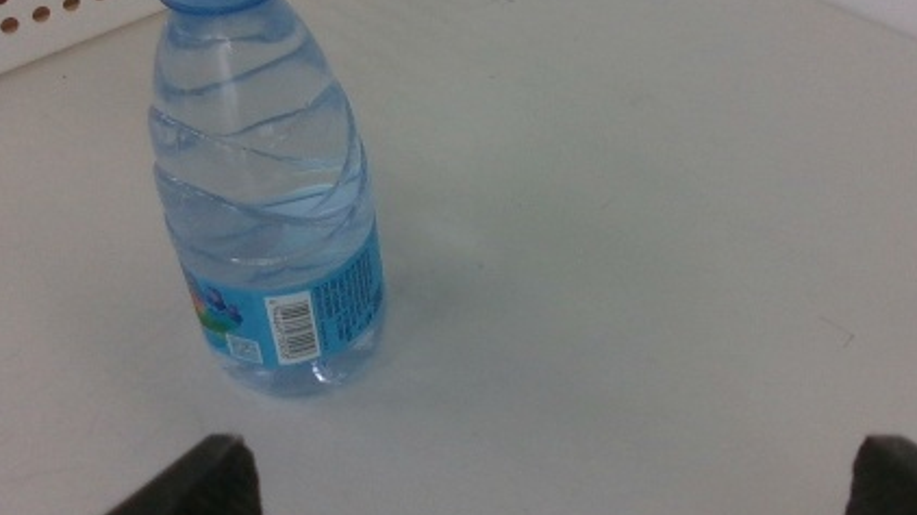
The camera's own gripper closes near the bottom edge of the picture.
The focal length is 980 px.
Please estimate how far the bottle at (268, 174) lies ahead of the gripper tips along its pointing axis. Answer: 170 mm
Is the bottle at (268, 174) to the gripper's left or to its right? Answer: left
